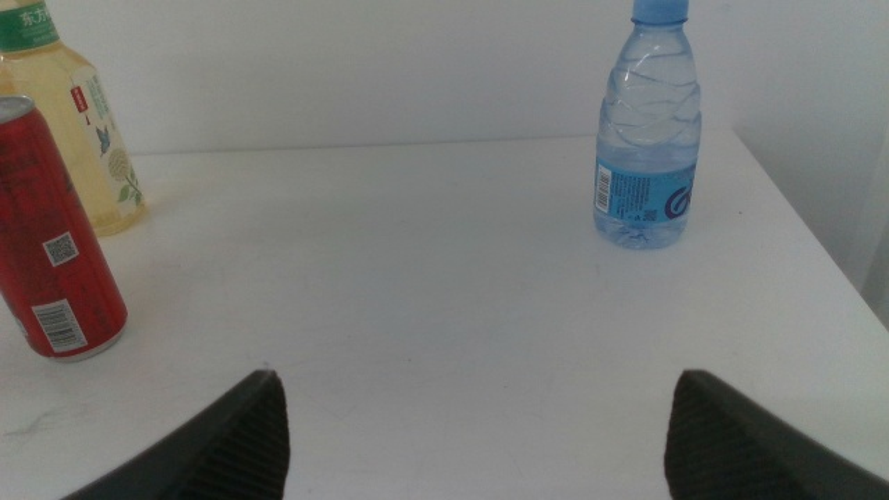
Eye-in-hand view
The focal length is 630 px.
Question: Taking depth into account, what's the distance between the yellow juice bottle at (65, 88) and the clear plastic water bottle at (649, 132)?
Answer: Approximately 0.407m

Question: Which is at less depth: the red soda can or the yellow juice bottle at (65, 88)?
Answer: The red soda can

